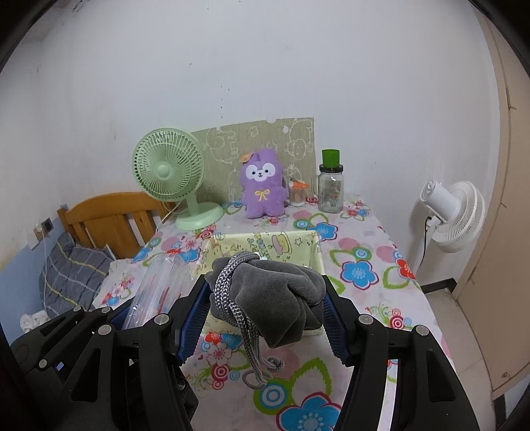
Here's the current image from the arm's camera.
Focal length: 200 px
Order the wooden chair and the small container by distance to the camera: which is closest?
The small container.
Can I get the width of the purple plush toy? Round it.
0.13 m.
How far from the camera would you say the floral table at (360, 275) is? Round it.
0.37 m.
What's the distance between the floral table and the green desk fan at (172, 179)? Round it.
0.50 m.
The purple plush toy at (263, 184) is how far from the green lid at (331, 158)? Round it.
0.21 m.
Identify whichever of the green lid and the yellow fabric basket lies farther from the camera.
The green lid.
